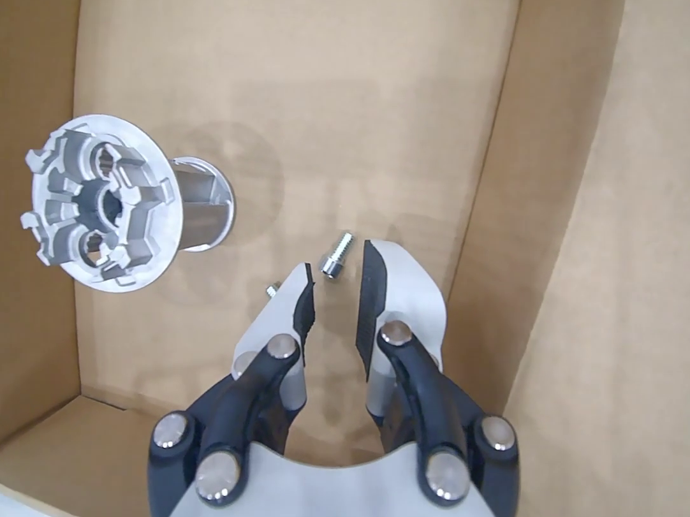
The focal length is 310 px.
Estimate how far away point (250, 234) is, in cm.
15.0
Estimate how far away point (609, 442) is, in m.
0.081
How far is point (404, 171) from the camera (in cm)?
13.5
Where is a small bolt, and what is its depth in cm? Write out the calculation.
Location: (332, 261)
Edge pixels: (325, 276), (347, 232)
Size in the image = sqrt((347 - 325)**2 + (276 - 232)**2) = 49 px
Actual size ~ 2.3 cm
Distance from the camera = focal length * actual size / size in the image = 310 * 2.3 / 49 = 14.6 cm
